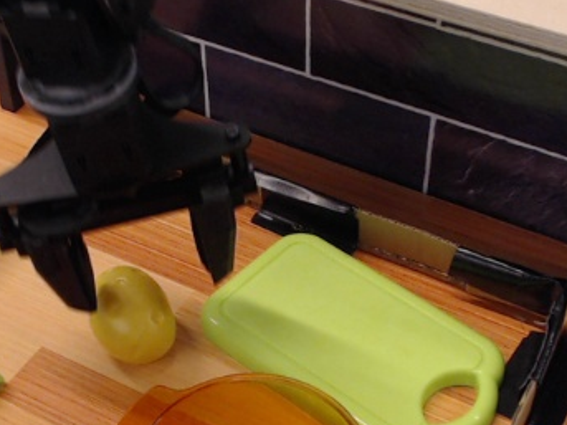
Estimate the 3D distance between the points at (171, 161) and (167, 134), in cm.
1.4
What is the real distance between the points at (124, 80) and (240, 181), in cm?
7.3
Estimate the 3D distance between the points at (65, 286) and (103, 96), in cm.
10.1
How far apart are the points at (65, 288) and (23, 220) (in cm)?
3.7
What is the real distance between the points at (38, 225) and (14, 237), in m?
0.016
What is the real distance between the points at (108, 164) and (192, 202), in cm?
3.7
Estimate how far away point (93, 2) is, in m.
0.315
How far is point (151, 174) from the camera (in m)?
0.369
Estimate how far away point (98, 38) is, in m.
0.321
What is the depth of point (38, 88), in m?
0.333
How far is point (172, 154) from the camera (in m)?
0.372
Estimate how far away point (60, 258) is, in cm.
38.7
